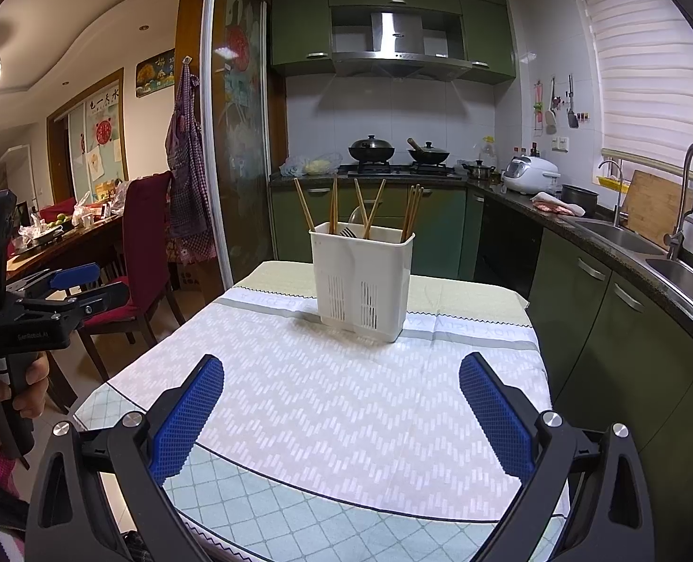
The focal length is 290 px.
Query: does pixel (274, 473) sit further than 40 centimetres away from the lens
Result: no
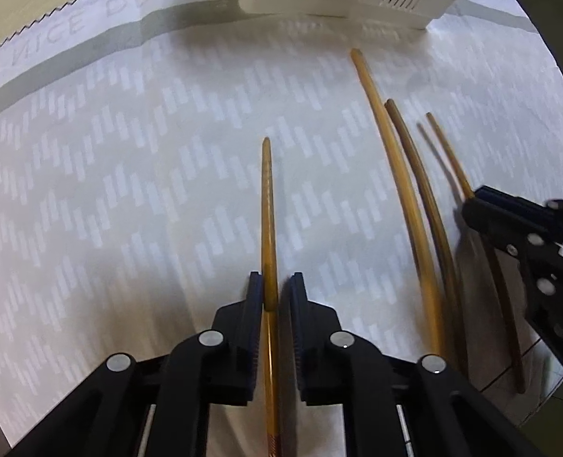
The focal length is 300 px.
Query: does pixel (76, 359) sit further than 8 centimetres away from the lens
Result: yes
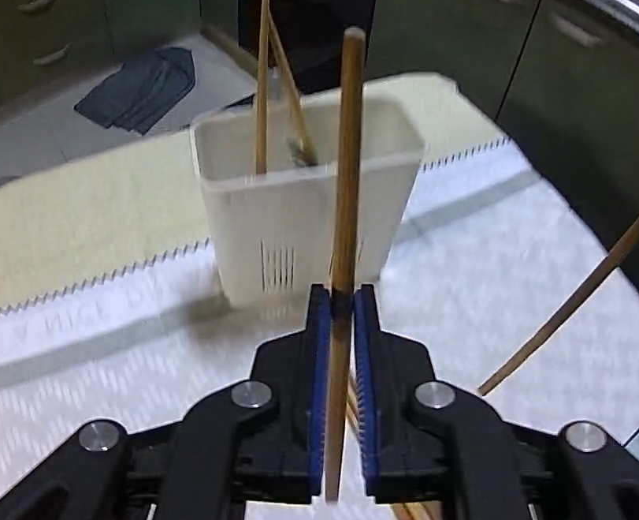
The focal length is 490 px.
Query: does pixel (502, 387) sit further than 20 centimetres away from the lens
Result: yes
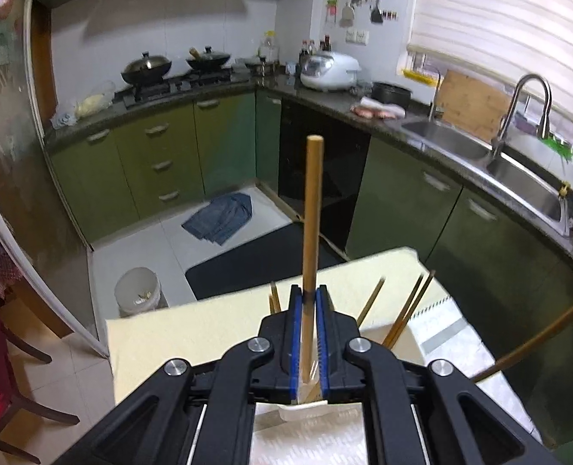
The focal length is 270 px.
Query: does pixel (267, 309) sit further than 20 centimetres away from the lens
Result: yes
